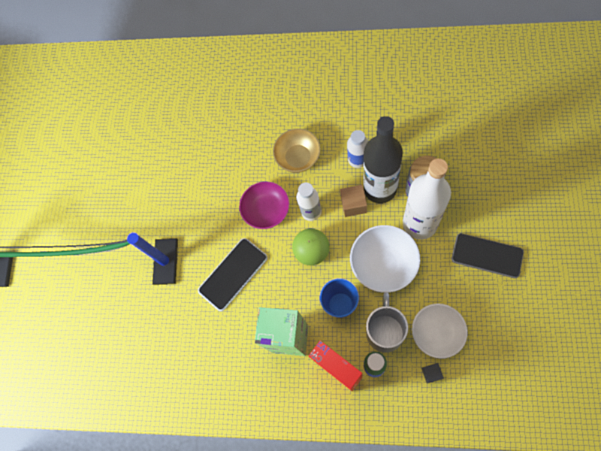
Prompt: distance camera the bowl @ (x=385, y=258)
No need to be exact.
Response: Approximately 46 inches.

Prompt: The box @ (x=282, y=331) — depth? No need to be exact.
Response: Approximately 37 inches.

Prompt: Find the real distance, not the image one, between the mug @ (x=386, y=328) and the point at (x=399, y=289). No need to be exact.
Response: Approximately 4 inches.

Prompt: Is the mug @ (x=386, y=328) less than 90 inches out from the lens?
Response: Yes.

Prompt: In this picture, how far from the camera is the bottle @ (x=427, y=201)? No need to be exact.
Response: Approximately 39 inches.

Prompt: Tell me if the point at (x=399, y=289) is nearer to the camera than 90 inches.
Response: Yes.

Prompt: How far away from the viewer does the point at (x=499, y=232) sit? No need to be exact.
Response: Approximately 46 inches.

